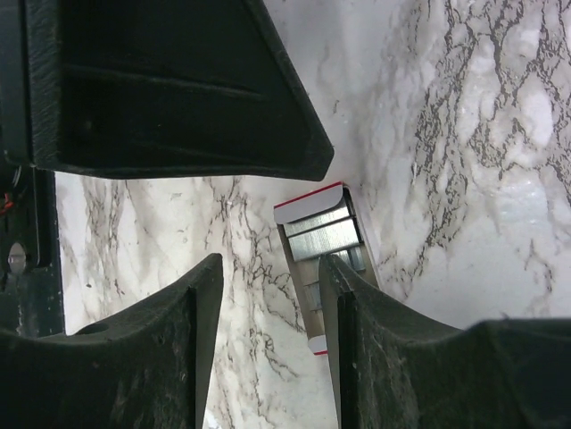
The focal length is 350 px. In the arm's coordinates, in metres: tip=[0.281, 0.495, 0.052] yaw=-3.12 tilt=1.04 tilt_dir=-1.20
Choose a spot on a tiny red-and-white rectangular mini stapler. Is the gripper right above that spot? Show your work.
Tiny red-and-white rectangular mini stapler: at (321, 234)
Spot straight below the gripper: (296, 256)
Error right in the image ≈ 0.014 m
Error up in the image ≈ 0.010 m
Image right, in the arm's axes = (cos(yaw), sin(yaw)) = (cos(-3.12), sin(-3.12)) = (-1.000, -0.022)
Image up, in the arm's axes = (-sin(yaw), cos(yaw)) = (0.022, -1.000)
Move = error right * image right + error up * image up = 0.014 * (-1.000, -0.022) + 0.010 * (0.022, -1.000) = (-0.014, -0.010) m
Goal = tip + move = (0.281, 0.495) + (-0.014, -0.010) = (0.267, 0.485) m
Distance to move = sqrt((-0.014)^2 + (-0.010)^2) = 0.017 m
Lined up (within 0.02 m)? 0.017 < 0.02, so yes
